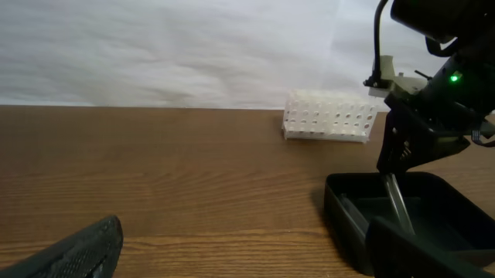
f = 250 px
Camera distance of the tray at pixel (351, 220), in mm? 291mm from the camera.
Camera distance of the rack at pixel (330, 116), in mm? 501mm from the camera.
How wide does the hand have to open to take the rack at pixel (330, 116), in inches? About 3.8in.
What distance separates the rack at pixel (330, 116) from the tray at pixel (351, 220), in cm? That's roughly 25.7cm.
